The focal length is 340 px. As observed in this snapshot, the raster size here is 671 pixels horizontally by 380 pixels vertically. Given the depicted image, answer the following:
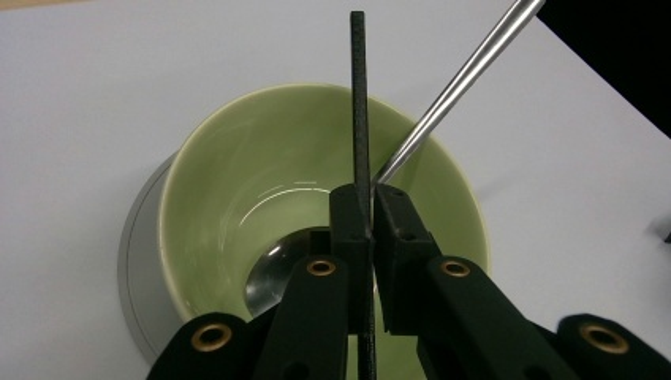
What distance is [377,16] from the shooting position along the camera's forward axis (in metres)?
0.304

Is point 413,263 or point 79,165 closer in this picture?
point 413,263

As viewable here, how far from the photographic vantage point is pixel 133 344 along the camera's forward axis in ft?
0.476

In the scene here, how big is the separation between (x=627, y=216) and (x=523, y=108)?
4.80 inches

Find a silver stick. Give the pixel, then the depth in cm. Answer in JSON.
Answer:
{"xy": [459, 78], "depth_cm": 15.0}

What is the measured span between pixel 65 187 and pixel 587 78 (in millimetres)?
461

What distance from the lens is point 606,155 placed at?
12.19 inches

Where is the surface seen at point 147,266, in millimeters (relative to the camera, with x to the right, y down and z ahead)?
(-86, 35, 156)

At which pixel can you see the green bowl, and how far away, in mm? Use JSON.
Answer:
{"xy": [238, 182], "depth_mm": 156}

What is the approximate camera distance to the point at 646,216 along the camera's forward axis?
0.288 meters

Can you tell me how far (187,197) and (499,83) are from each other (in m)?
0.294

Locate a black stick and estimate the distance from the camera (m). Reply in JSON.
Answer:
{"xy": [360, 102], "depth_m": 0.117}

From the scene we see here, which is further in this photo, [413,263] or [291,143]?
[291,143]

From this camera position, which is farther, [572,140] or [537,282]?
[572,140]

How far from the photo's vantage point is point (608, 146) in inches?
12.48

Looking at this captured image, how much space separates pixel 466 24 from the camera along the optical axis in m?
0.340

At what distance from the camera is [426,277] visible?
0.072 meters

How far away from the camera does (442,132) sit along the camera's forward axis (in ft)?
0.855

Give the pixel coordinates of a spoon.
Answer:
(272, 277)

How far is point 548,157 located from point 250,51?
25.1 cm

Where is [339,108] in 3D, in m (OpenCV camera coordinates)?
(0.002, -0.038, 0.158)
